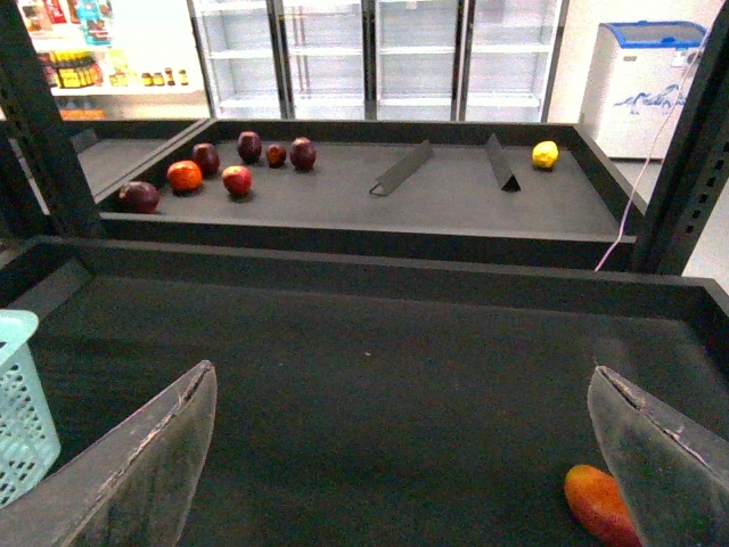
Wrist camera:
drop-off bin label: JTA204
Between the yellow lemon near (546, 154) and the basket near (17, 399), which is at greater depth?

the yellow lemon

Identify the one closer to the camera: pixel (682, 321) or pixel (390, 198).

pixel (682, 321)

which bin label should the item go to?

It should go to JTA204.

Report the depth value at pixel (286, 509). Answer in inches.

19.6 in

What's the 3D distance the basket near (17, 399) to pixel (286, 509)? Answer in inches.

12.0 in

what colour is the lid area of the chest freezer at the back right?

It's blue.

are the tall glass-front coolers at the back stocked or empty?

They look empty, with bare shelves.

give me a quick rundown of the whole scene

It looks like a shop with dark, mostly empty display bins holding a few scattered fruit- or vegetable-like items. Behind them are glass-front coolers, a chest freezer and a shelf of packaged goods. The gripper's two fingers show at the lower left and lower right.

